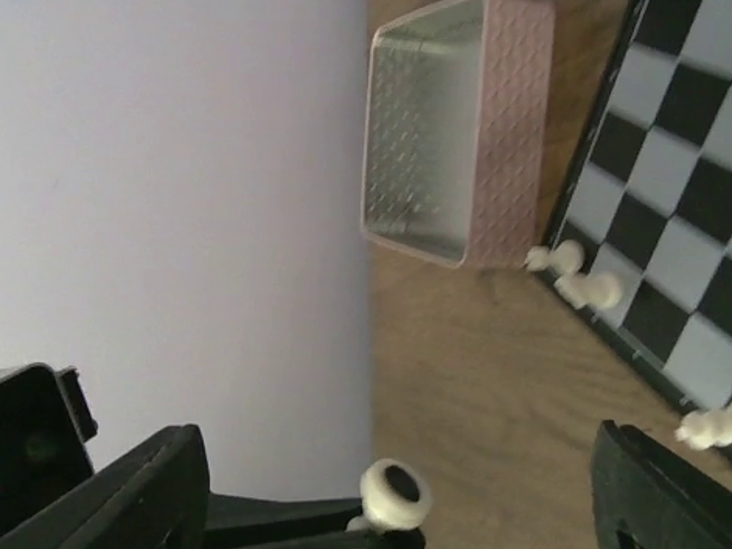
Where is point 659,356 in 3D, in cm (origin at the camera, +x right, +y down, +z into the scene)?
(13.7, 3.8, 27.9)

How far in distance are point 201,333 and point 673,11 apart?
1.684ft

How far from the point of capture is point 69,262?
1.928 ft

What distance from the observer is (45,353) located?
1.901ft

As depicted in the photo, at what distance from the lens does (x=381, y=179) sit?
52.4cm

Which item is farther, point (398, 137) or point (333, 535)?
point (398, 137)

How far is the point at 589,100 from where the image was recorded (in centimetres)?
33.9

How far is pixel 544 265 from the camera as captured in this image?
0.32 meters

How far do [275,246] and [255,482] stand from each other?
0.820ft

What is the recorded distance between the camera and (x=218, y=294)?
0.64 m

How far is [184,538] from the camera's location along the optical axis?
0.09 metres

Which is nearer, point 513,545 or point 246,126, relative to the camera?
point 513,545

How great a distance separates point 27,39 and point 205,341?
339mm

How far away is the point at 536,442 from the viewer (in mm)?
391

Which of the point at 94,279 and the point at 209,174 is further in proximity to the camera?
the point at 209,174

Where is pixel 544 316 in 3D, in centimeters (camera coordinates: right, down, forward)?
(11.3, 2.6, 38.1)

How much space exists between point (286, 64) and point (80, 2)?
21.3 cm

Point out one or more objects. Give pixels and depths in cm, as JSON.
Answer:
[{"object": "pink tin", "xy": [454, 128], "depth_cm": 47.1}]
